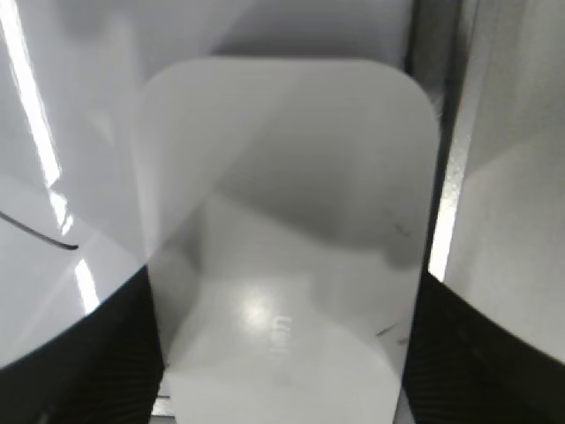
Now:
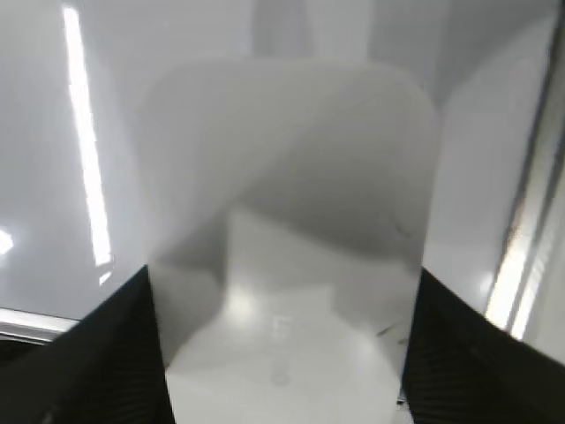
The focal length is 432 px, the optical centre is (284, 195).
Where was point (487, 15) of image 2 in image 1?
out of view
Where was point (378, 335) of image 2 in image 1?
moved
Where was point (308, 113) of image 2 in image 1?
out of view
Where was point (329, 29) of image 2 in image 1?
out of view
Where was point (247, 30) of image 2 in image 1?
out of view
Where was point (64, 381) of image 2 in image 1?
on the gripper
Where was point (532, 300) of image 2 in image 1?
hidden
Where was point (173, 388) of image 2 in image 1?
moved
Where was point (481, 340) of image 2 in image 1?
on the gripper
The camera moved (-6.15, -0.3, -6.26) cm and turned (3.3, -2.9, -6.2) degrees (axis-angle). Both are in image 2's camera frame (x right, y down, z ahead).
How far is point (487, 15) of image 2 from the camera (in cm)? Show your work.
Match in image 1: out of view, so can't triangulate
Estimated depth ~ 15.1 cm
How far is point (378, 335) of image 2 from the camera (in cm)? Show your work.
Match in image 1: it moved, so can't triangulate
Estimated depth ~ 10.4 cm
